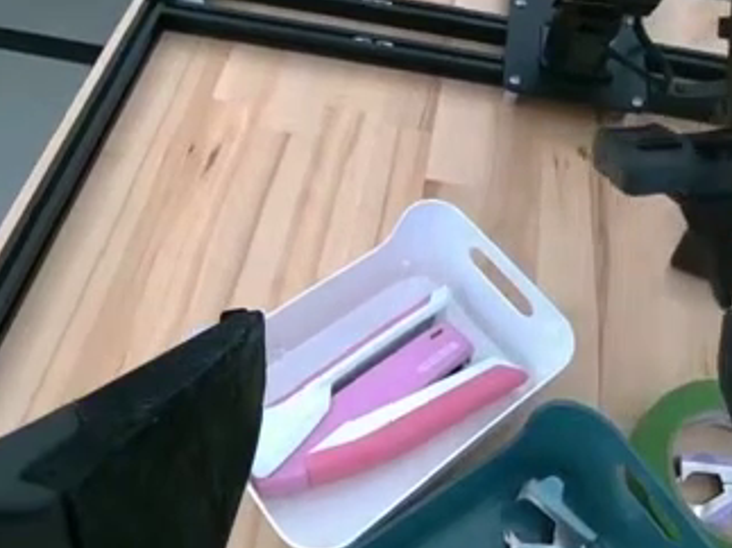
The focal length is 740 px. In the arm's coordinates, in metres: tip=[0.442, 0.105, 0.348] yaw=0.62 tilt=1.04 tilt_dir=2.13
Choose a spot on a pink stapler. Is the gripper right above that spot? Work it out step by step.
Pink stapler: at (393, 408)
Going straight down, the gripper lands: below the picture
Gap right in the picture ≈ -0.006 m
Gap up in the picture ≈ 0.136 m
Picture right, in the arm's axes = (cos(yaw), sin(yaw)) = (cos(0.62), sin(0.62)) = (0.814, 0.581)
Picture up, in the arm's axes = (-sin(yaw), cos(yaw)) = (-0.581, 0.814)
Move = gap right × picture right + gap up × picture up = -0.006 × (0.814, 0.581) + 0.136 × (-0.581, 0.814) = (-0.084, 0.107) m
Target = tip + move = (0.442, 0.105) + (-0.084, 0.107) = (0.358, 0.212) m
Length of the move = √((-0.084)² + 0.107²) = 0.136 m
Lined up (within 0.02 m)? 0.136 ≥ 0.02, so no
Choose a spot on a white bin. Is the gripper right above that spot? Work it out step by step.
White bin: at (418, 372)
Going straight down, the gripper lands: below the picture
Gap right in the picture ≈ 0.008 m
Gap up in the picture ≈ 0.160 m
Picture right, in the arm's axes = (cos(yaw), sin(yaw)) = (cos(0.62), sin(0.62)) = (0.814, 0.581)
Picture up, in the arm's axes = (-sin(yaw), cos(yaw)) = (-0.581, 0.814)
Move = gap right × picture right + gap up × picture up = 0.008 × (0.814, 0.581) + 0.160 × (-0.581, 0.814) = (-0.086, 0.135) m
Target = tip + move = (0.442, 0.105) + (-0.086, 0.135) = (0.356, 0.240) m
Length of the move = √((-0.086)² + 0.135²) = 0.160 m
Lined up (within 0.02 m)? 0.160 ≥ 0.02, so no
